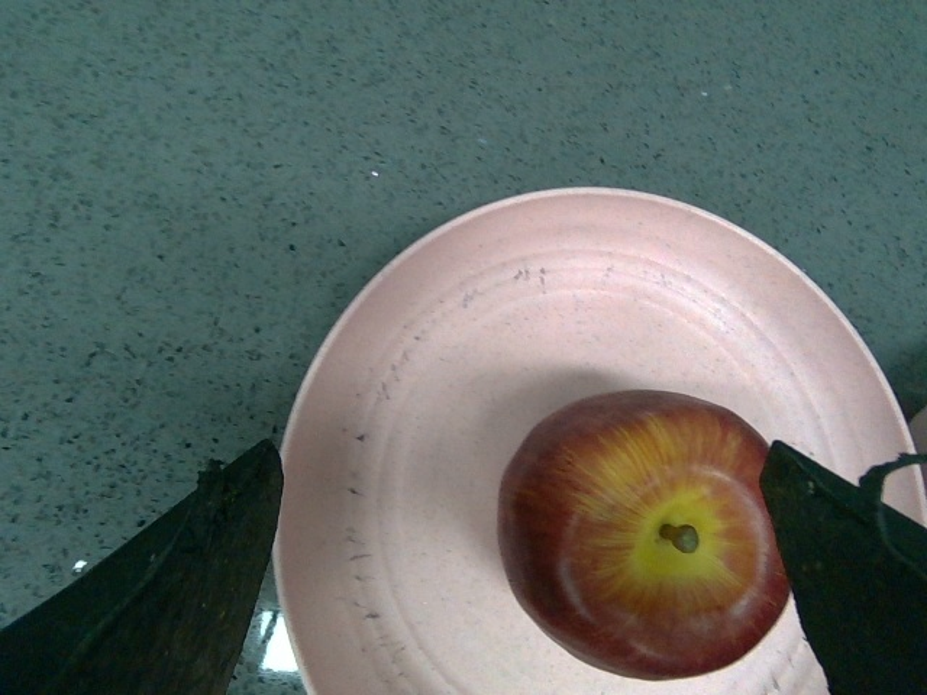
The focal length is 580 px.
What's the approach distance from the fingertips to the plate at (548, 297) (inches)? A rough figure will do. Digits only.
5
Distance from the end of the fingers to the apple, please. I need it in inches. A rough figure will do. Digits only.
2
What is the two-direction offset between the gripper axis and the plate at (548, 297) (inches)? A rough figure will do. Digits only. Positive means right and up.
1, -1
